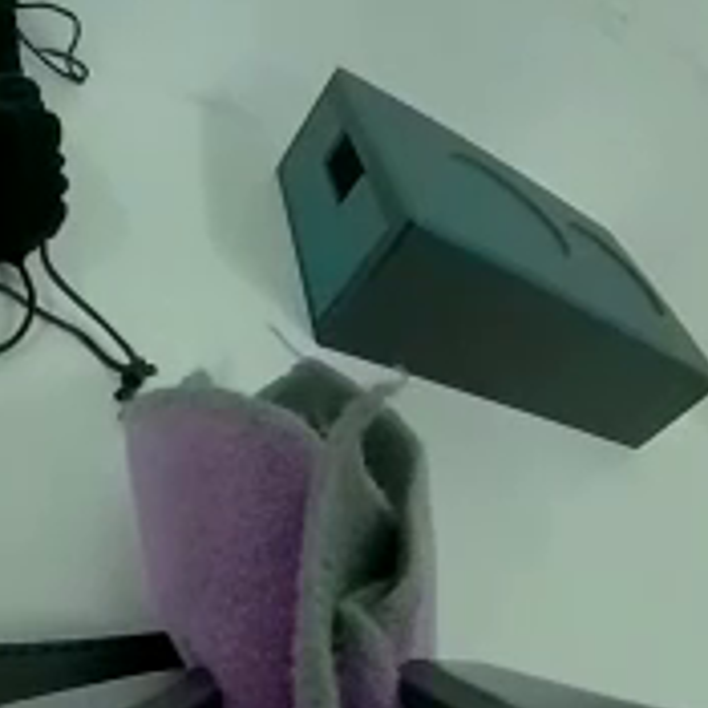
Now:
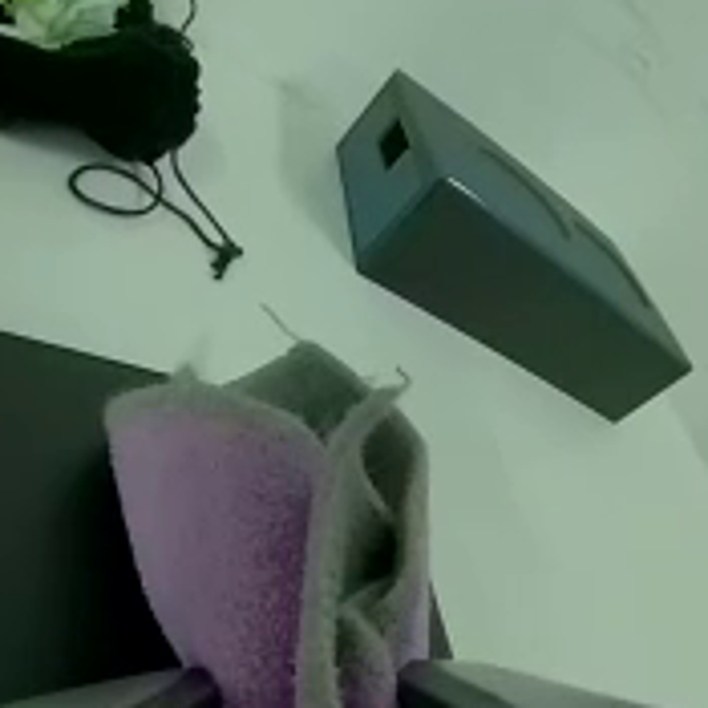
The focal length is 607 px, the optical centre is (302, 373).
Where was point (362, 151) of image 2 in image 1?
[308, 175]
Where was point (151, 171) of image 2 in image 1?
[19, 275]
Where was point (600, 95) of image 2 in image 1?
[575, 60]
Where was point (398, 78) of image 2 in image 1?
[341, 78]
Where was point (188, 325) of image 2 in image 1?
[86, 506]
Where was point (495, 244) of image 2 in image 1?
[484, 285]
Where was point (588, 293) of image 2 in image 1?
[600, 320]
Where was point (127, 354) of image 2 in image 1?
[0, 584]
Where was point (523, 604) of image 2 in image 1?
out of view
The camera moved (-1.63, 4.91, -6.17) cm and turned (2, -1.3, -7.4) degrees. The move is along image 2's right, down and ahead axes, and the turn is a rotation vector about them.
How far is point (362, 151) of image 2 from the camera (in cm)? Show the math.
Match in image 1: (308, 175)
Lens distortion: too large to triangulate
Estimated depth ≈ 37.0 cm
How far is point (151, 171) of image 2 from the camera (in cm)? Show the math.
Match in image 1: (19, 275)
Lens distortion: too large to triangulate
Estimated depth ≈ 25.5 cm
